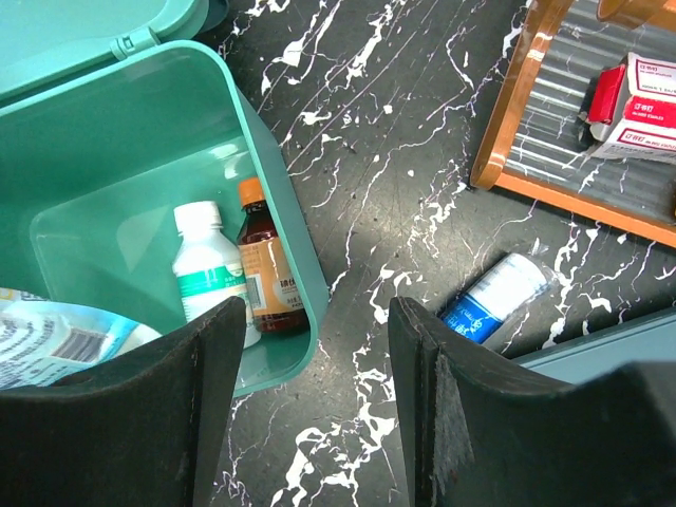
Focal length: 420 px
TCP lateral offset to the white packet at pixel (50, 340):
Left by 13.1 centimetres
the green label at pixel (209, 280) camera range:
26.1 centimetres
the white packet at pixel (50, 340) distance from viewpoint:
19.9 centimetres
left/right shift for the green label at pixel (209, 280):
Left by 7.2 centimetres
